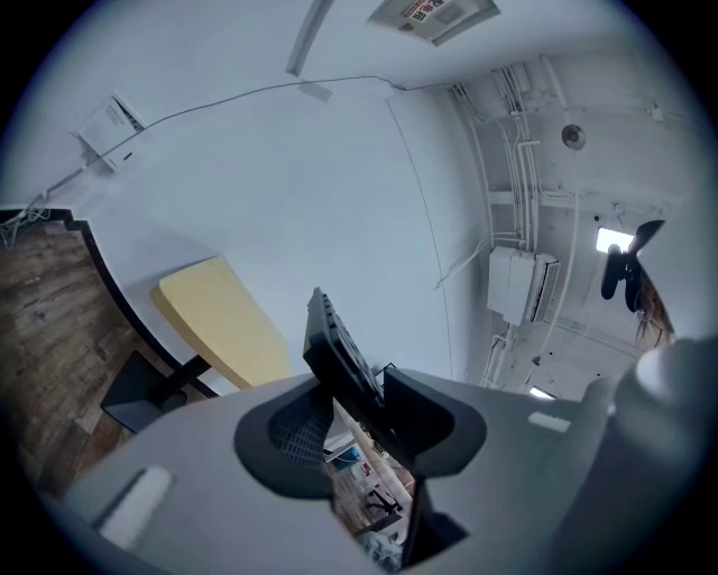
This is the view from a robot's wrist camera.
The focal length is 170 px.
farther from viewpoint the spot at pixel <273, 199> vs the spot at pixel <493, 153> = spot at pixel <493, 153>
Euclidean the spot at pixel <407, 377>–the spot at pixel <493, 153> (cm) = 75.0
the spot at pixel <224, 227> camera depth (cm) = 20.3
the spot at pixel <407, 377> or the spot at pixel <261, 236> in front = spot at pixel <407, 377>
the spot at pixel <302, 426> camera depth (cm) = 6.4
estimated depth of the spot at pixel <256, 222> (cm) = 22.3
